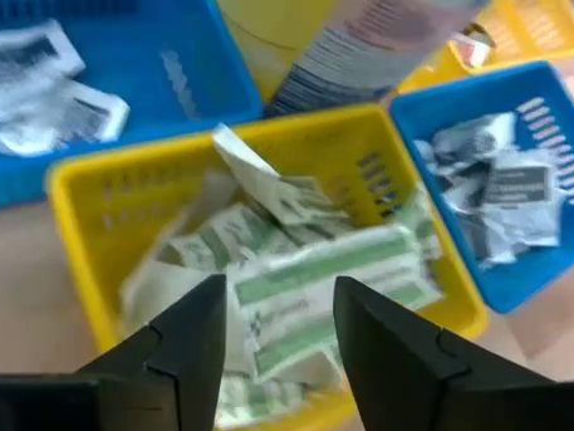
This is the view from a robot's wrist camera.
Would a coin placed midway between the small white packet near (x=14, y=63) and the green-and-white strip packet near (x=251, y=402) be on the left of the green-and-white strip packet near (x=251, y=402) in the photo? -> yes
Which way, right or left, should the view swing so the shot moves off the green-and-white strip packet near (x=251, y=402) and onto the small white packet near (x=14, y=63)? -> left
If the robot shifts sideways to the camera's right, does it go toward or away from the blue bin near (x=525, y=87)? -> toward
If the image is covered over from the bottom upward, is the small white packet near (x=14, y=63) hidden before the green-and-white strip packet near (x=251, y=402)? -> no
